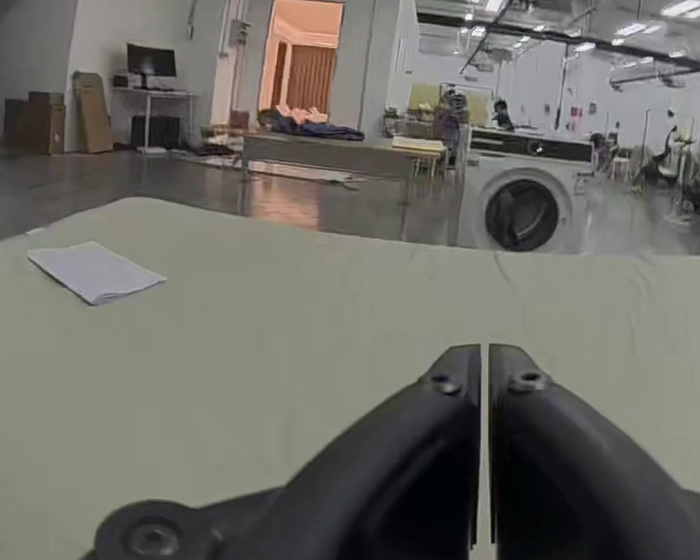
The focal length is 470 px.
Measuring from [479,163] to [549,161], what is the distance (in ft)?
1.061

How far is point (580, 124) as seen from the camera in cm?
716.4

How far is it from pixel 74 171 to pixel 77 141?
3.355ft

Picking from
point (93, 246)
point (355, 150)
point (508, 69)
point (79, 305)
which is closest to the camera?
point (79, 305)

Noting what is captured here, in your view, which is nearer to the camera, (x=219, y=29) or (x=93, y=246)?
(x=93, y=246)

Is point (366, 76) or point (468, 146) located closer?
point (468, 146)

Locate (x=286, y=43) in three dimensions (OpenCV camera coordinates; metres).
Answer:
(-1.138, -3.564, 6.692)

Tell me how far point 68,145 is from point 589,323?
216.72 inches

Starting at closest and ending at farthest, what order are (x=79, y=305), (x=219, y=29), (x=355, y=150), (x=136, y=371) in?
(x=136, y=371) < (x=79, y=305) < (x=355, y=150) < (x=219, y=29)

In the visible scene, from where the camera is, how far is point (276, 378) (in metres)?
0.562

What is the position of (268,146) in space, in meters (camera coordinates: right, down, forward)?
(-0.355, -0.536, 1.918)

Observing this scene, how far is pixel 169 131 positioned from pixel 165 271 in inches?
220.86

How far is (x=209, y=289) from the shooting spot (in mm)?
772

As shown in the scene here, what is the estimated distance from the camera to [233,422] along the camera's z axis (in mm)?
479

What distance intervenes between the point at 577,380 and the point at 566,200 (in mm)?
1620

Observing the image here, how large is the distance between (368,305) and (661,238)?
409.1 centimetres

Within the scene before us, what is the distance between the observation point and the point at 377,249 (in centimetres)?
107.7

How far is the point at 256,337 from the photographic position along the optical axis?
647 mm

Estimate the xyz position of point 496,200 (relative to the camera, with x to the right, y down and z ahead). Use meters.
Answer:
(0.672, -0.357, 2.065)

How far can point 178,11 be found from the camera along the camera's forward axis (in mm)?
5765

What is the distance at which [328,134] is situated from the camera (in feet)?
6.364

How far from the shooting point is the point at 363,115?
259.51 inches
